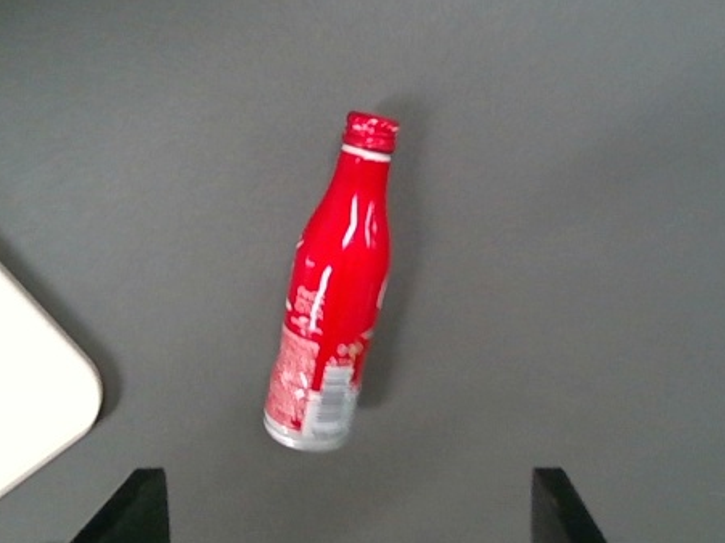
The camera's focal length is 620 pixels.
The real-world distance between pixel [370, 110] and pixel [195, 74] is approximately 9.8 centimeters.
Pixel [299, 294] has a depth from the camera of 31.5 centimeters.
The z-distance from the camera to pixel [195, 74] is 34.2 centimeters.
